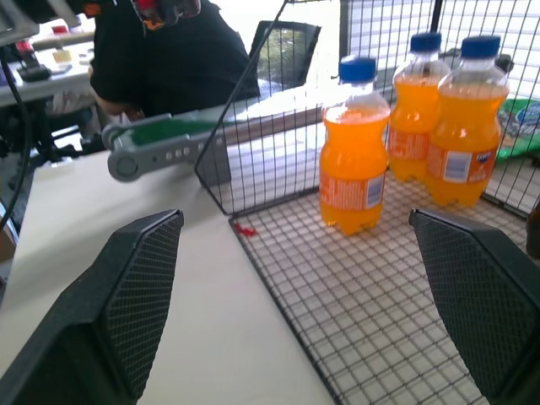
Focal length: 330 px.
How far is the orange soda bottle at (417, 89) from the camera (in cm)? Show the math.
Real size ≈ 16.2 cm
Edges: (397, 178), (431, 33)
Apparent size = √((431 - 397)² + (178 - 33)²) = 149 px
Distance = focal length · real size / apparent size = 330 · 16.2 / 149 = 35.9 cm
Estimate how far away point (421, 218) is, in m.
0.095
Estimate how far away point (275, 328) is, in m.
0.253
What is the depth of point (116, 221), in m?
0.399
